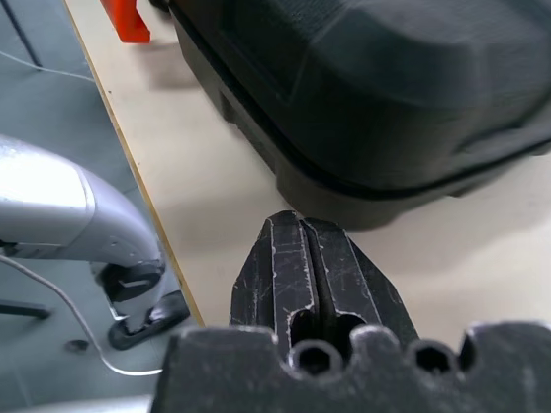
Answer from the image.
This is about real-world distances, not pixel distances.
1. Next, the distance between the point at x=397, y=2 and the point at x=149, y=111. Tell me briefly.
11.1 cm
2. Next, the distance between the point at x=257, y=105 and the point at x=191, y=135. Tell me briefly.
4.8 cm
3. Next, the distance between the point at x=304, y=85 and the point at x=428, y=67. Tell me briefly.
2.3 cm
4. Which object, the point at x=428, y=67 or the point at x=191, y=135, has more distance to the camera? Answer in a sentence.
It would be the point at x=191, y=135.
5. How do the point at x=257, y=105 and the point at x=397, y=2 compare, which is closer to the camera? Answer in a sentence.
It looks like the point at x=397, y=2 is nearer.
